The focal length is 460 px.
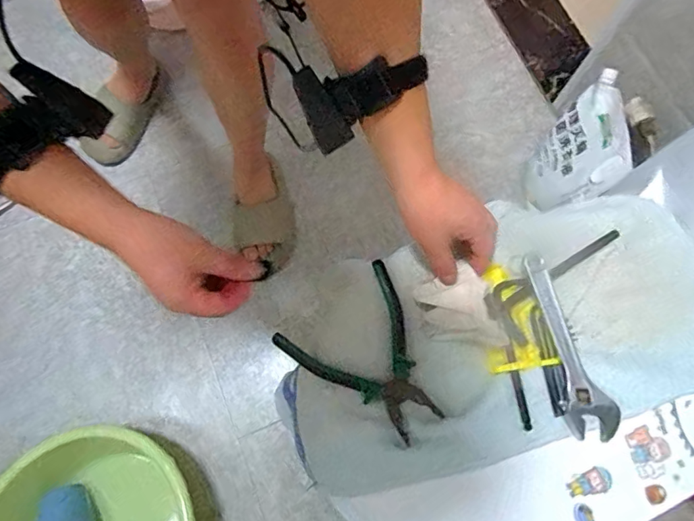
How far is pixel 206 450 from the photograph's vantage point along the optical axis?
833 mm

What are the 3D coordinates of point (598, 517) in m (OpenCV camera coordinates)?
(0.244, 0.249, 0.446)

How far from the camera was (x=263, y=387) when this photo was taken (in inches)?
34.21

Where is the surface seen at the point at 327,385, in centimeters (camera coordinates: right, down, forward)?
(-2.0, 13.1, 48.1)

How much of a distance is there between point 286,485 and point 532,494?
493 millimetres

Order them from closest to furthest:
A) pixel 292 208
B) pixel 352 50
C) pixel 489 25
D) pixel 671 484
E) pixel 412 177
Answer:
pixel 352 50 < pixel 412 177 < pixel 671 484 < pixel 292 208 < pixel 489 25

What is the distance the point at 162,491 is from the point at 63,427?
239mm

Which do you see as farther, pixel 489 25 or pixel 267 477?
pixel 489 25

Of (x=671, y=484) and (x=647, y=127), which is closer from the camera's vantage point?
(x=671, y=484)

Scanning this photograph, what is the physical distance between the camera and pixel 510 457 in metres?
0.460

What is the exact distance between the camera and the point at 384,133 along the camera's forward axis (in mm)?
385

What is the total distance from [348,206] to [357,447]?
0.592m

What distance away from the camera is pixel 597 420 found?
1.518 feet

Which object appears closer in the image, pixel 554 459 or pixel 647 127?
pixel 554 459

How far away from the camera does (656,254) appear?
0.500 meters

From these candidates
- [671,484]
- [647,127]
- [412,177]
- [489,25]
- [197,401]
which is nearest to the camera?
[412,177]

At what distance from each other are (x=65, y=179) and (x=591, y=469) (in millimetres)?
546

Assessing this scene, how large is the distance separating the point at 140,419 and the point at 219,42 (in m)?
0.655

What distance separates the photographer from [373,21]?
334mm

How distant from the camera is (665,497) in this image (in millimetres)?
451

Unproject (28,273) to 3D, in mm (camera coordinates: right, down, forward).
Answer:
(-639, 26, 927)

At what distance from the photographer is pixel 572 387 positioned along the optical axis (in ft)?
1.523

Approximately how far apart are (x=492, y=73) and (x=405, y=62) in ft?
2.613
